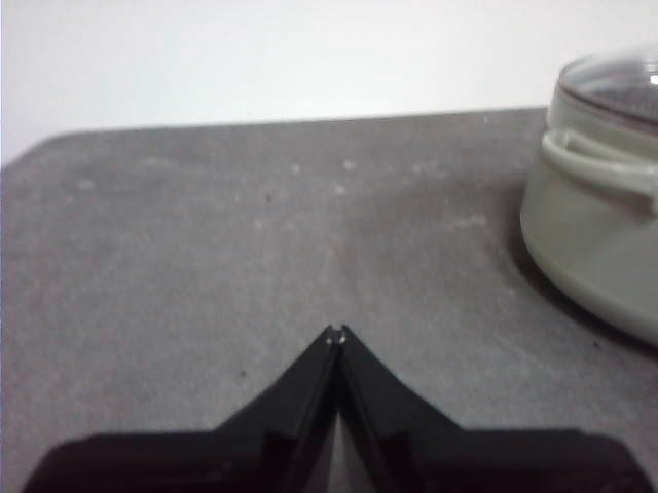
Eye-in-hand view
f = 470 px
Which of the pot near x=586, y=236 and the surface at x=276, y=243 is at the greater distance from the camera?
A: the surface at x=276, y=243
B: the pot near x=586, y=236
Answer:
A
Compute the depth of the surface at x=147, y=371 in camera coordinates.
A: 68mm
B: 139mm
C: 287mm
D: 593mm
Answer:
C
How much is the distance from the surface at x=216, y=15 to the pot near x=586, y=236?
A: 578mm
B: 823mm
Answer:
A
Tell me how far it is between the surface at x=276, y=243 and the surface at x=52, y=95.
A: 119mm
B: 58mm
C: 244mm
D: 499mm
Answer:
D
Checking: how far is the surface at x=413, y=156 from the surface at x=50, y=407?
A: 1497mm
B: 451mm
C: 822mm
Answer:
B
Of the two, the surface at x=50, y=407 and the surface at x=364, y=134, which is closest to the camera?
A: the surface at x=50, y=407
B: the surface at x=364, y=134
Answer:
A
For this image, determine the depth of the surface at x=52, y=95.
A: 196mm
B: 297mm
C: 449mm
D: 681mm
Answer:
D
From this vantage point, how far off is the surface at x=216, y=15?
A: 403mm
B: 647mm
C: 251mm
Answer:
B
